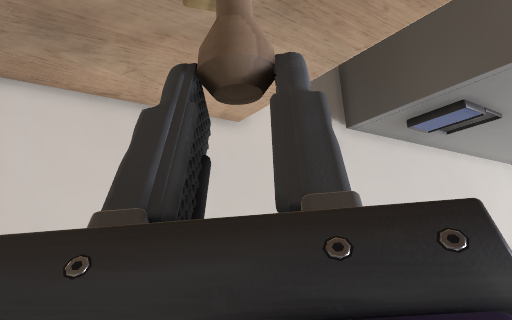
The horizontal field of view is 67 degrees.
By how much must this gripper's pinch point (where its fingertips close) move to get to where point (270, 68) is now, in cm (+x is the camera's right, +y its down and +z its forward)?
(1.1, -0.5, -1.5)

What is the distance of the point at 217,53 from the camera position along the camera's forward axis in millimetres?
130

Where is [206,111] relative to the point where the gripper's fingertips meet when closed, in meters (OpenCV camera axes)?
(-0.013, 0.008, 0.000)

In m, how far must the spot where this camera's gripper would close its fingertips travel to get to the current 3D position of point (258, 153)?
0.456

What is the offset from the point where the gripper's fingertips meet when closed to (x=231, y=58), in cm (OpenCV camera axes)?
(-0.2, -0.7, -2.2)

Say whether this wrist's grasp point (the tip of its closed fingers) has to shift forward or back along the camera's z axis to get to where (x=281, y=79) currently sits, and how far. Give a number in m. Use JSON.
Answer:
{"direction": "back", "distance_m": 0.025}

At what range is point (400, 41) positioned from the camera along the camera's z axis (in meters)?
0.672

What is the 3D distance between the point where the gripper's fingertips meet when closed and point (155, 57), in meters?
0.275

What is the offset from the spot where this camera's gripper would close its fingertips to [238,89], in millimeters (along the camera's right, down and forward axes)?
(0, 2, -15)

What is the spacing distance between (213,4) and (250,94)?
0.063 meters

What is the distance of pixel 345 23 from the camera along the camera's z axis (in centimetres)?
36.1

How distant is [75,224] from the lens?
1.400 ft

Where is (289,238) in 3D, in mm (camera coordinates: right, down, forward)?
(6, 13, 64)

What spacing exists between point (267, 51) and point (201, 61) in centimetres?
2.3

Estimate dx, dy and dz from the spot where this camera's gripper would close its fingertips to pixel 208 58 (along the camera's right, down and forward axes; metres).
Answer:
(-0.010, -0.008, -0.019)

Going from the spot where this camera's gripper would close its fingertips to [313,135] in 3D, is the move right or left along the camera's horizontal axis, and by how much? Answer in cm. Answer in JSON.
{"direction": "right", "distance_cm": 2.1}

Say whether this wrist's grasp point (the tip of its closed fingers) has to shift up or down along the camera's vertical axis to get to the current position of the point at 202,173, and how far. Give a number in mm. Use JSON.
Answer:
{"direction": "down", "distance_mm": 31}

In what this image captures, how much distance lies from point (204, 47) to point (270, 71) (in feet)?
0.080

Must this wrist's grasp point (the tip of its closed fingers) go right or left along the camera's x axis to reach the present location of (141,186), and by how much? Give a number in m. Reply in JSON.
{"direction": "left", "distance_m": 0.021}

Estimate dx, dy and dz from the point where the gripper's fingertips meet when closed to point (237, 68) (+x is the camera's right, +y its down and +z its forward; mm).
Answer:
(0, -4, -21)
